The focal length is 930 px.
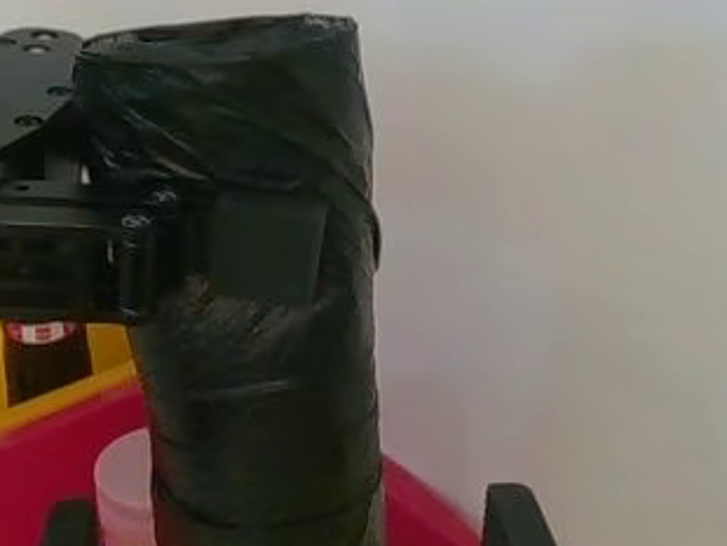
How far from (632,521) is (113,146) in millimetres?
224

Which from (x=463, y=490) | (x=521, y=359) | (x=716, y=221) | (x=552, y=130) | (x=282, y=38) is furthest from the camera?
(x=463, y=490)

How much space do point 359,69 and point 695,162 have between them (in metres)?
0.13

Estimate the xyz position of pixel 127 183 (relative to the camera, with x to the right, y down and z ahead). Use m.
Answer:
(-0.039, -0.015, 0.149)

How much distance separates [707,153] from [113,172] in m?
0.16

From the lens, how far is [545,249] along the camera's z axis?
299 millimetres

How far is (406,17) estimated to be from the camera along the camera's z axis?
1.021 ft

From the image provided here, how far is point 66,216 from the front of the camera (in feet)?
0.45

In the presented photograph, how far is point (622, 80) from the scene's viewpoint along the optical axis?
0.859 ft

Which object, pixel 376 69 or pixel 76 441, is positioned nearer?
pixel 376 69

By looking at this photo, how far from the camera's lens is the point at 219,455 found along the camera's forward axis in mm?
169

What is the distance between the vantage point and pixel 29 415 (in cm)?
39.0

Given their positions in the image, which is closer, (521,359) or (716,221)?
(716,221)

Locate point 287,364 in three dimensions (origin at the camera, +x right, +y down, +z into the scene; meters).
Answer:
(-0.014, 0.016, 0.162)

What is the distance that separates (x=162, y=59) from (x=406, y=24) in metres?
0.18

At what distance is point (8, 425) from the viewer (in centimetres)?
38.4

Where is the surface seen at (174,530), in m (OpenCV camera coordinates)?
(-0.039, 0.053, 0.186)

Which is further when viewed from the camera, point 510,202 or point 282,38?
point 510,202

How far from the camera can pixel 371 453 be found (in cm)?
18.6

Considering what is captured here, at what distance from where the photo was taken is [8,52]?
0.18m

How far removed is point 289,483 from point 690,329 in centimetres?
14.4

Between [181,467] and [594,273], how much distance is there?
15.8cm

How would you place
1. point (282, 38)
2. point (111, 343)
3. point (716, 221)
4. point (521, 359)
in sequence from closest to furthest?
point (282, 38) < point (716, 221) < point (521, 359) < point (111, 343)
